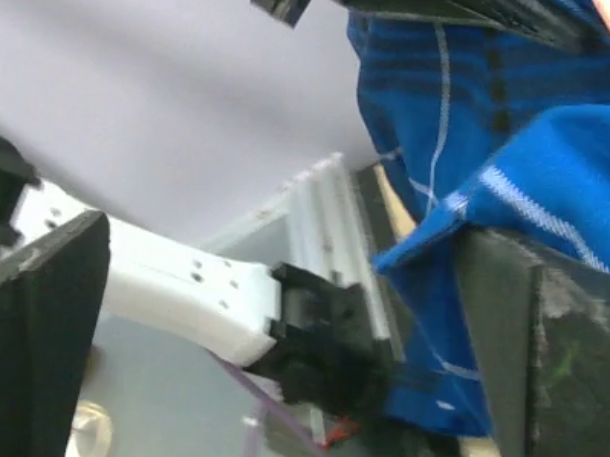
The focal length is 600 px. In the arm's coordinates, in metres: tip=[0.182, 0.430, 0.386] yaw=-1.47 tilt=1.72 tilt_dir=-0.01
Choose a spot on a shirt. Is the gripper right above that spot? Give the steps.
Shirt: pixel (580, 164)
Spot straight below the gripper: below the picture
Gap right in the picture ≈ 0.067 m
Gap up in the picture ≈ -0.022 m (as if seen from straight overhead; perspective puts the point's pixel above the landing spot)
Picture right, in the arm's axes = (cos(yaw), sin(yaw)) = (cos(-1.47), sin(-1.47)) = (0.101, -0.995)
Picture up, in the arm's axes = (-sin(yaw), cos(yaw)) = (0.995, 0.101)
Move = gap right × picture right + gap up × picture up = 0.067 × (0.101, -0.995) + (-0.022) × (0.995, 0.101) = (-0.015, -0.069) m
New position = tip + move = (0.182, 0.430) + (-0.015, -0.069) = (0.167, 0.361) m
Length of the move = √((-0.015)² + (-0.069)²) = 0.071 m
Lined up (within 0.02 m)? 0.071 ≥ 0.02, so no
